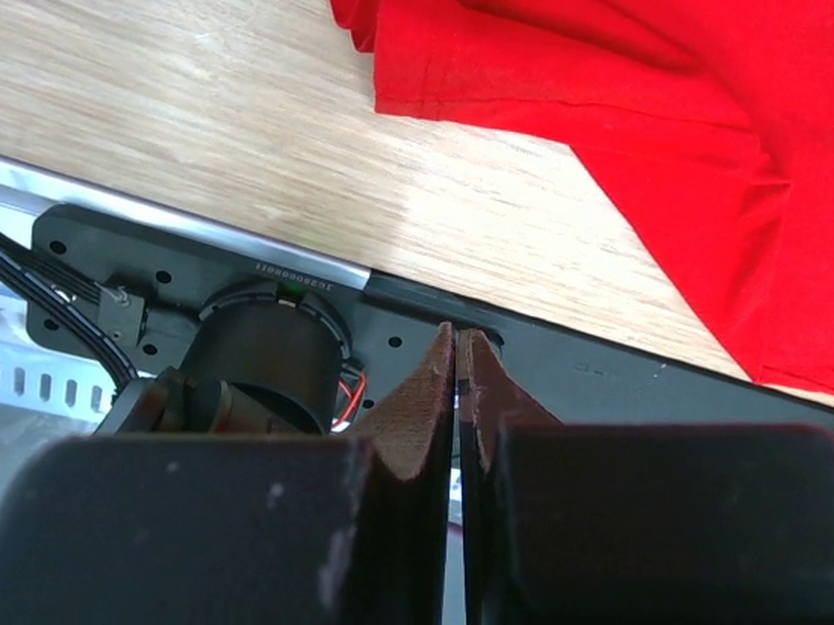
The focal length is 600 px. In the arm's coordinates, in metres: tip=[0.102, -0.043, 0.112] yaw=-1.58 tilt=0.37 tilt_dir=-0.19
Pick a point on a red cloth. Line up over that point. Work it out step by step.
Red cloth: pixel (742, 58)
Spot straight below the gripper: (444, 180)
Error right in the picture ≈ 0.113 m
Error up in the picture ≈ 0.048 m
Picture right, in the arm's axes = (cos(yaw), sin(yaw)) = (cos(-1.58), sin(-1.58)) = (-0.009, -1.000)
Picture up, in the arm's axes = (-sin(yaw), cos(yaw)) = (1.000, -0.009)
Move = error right × picture right + error up × picture up = 0.113 × (-0.009, -1.000) + 0.048 × (1.000, -0.009) = (0.047, -0.113) m
Goal = tip + move = (0.102, -0.043) + (0.047, -0.113) = (0.149, -0.156) m
Length of the move = √(0.047² + (-0.113)²) = 0.122 m
Already lined up (within 0.02 m)? 0.122 ≥ 0.02, so no
